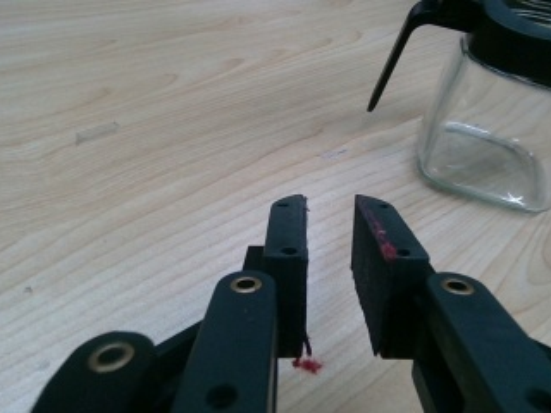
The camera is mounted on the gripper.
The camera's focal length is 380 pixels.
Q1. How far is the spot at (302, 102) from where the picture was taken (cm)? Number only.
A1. 23.6

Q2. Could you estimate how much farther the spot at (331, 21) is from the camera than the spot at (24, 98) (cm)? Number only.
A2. 11.3

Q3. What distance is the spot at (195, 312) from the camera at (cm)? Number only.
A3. 13.7

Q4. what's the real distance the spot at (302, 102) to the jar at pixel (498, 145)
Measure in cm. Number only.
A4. 11.8

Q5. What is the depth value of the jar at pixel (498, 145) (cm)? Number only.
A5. 16.1

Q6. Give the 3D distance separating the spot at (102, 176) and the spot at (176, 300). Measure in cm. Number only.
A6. 7.8

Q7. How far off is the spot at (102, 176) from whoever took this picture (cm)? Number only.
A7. 18.0

